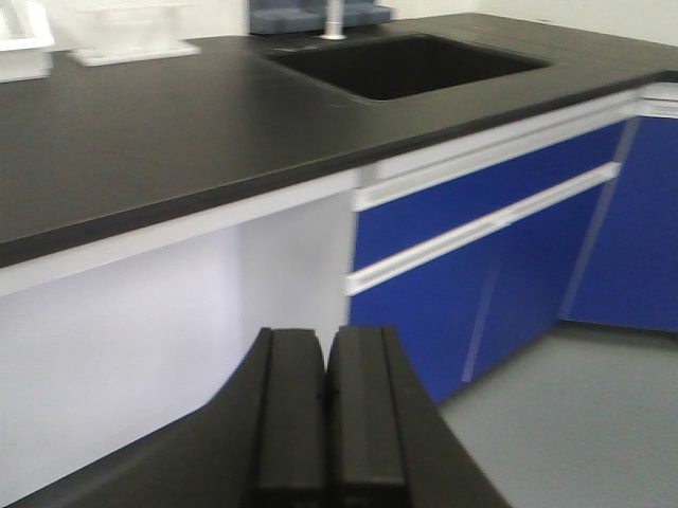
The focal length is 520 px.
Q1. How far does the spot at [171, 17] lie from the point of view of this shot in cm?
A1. 103.2

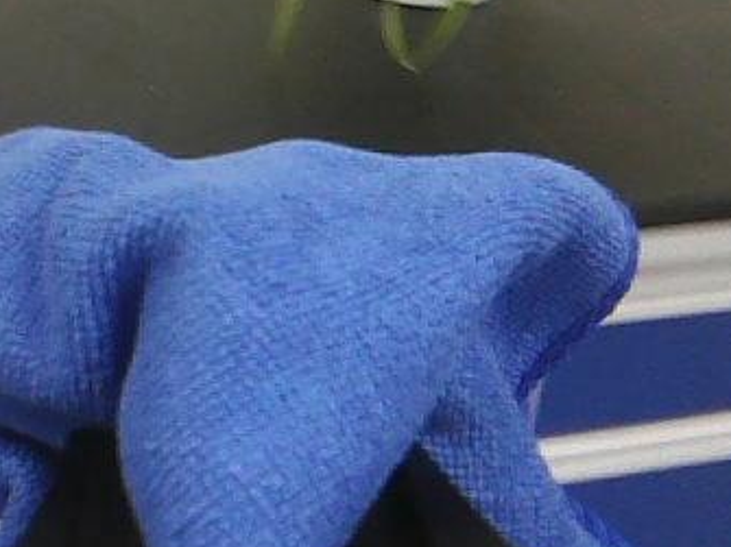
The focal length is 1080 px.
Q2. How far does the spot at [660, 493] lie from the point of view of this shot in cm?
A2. 92.6

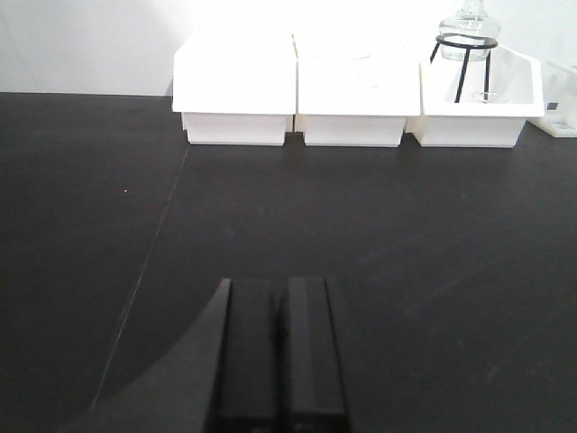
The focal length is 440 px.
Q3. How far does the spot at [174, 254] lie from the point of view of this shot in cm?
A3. 39.2

